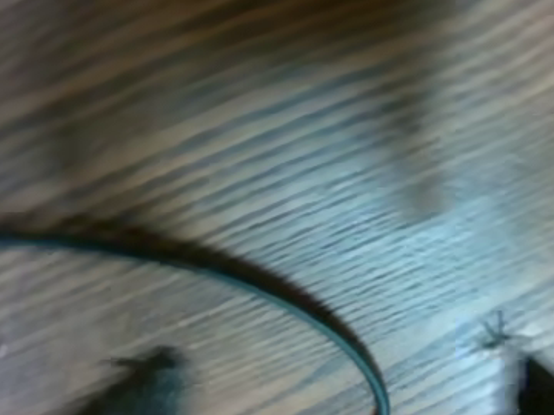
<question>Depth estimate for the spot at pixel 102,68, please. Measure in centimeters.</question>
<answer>I'd say 9.1 cm.</answer>
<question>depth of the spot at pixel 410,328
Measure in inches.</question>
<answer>It's about 5.1 in away.</answer>
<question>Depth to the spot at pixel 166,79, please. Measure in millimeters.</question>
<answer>About 92 mm from the camera.</answer>
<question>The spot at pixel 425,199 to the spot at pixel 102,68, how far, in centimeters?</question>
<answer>Close to 6.9 cm.</answer>
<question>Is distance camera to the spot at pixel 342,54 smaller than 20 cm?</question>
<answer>yes</answer>
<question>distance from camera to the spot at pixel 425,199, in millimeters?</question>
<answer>About 107 mm from the camera.</answer>
